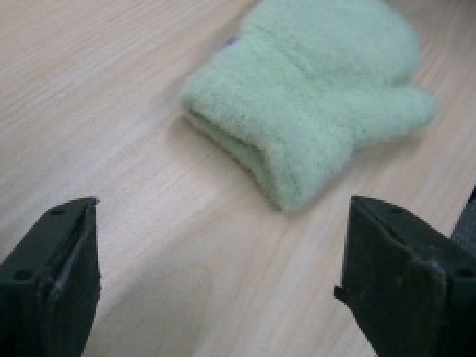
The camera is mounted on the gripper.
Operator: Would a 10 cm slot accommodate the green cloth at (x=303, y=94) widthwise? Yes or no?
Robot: yes
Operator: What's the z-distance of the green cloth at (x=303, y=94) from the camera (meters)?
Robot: about 0.157 m
